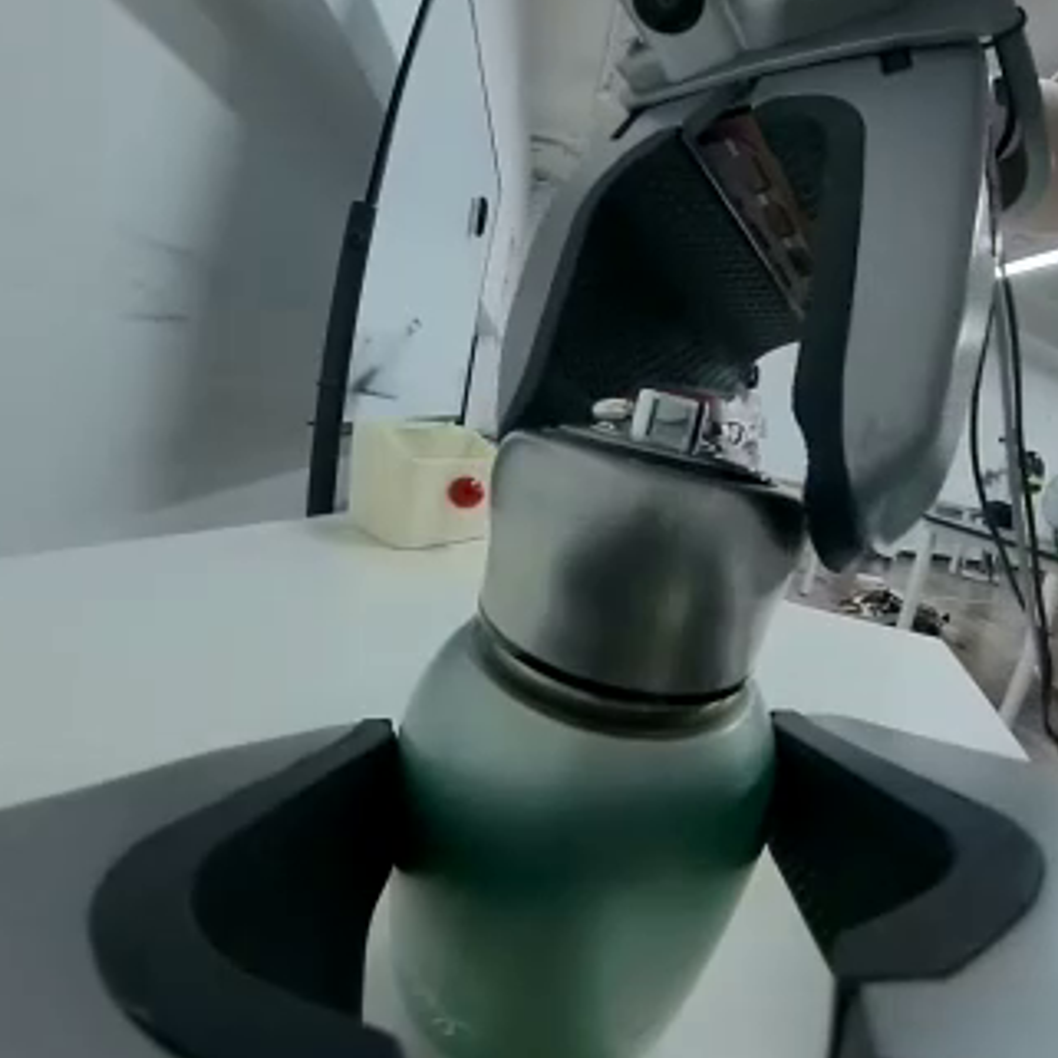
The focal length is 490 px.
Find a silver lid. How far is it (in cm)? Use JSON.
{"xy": [637, 571], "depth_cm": 7.1}
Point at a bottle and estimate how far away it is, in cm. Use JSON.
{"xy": [588, 746], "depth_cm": 7.3}
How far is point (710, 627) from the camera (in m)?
0.07
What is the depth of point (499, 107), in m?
2.27
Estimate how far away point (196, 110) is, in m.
0.55
